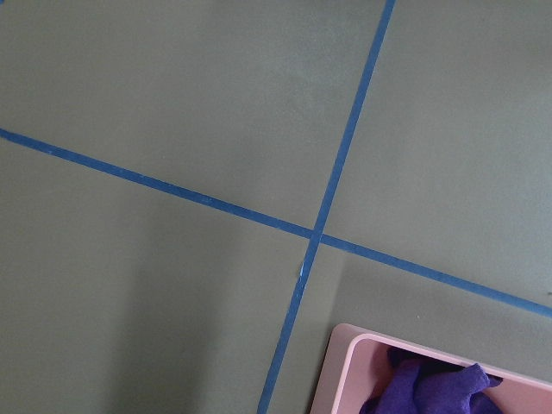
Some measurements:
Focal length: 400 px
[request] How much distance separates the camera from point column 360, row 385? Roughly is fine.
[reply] 40 cm from the camera.
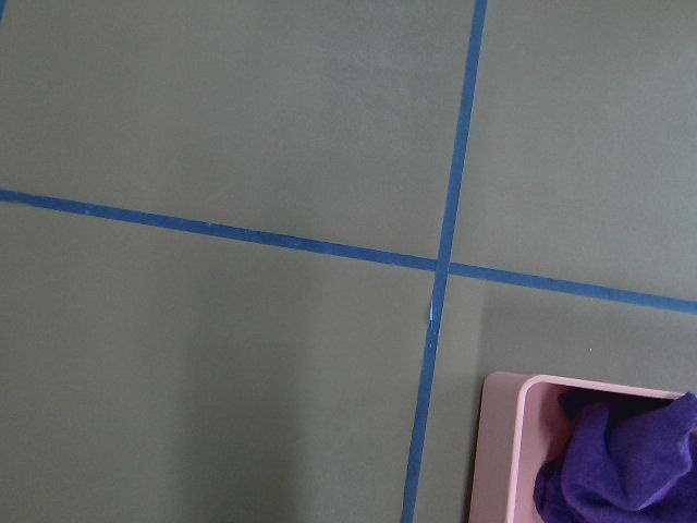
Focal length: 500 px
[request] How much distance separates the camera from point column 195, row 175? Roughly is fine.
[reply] 41 cm from the camera.
